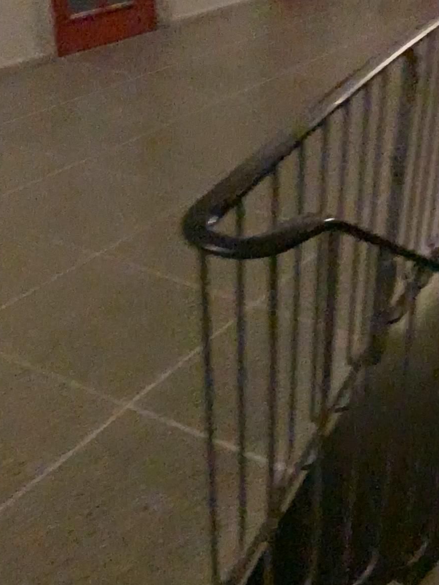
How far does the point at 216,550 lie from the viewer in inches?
70.2

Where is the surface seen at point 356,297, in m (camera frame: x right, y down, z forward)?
(0.38, 0.01, 2.19)

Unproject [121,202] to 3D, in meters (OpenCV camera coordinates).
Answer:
(-0.41, -0.38, 3.47)

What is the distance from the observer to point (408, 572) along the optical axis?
6.37 feet

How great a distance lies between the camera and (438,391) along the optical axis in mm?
1747

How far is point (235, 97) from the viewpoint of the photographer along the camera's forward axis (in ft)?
15.7

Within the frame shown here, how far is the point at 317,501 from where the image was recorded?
1.81 meters

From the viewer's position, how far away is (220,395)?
224cm

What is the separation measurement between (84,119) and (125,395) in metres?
2.54

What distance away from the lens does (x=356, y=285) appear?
2.22 meters

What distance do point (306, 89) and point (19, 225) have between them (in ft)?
7.48

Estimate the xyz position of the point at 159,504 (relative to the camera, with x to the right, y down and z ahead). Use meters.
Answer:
(-0.14, 0.51, 1.91)

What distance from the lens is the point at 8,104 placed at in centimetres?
469

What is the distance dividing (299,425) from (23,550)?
0.81 m

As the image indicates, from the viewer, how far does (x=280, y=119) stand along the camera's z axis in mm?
4400

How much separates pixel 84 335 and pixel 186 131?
1.99m

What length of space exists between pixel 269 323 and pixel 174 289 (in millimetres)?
696
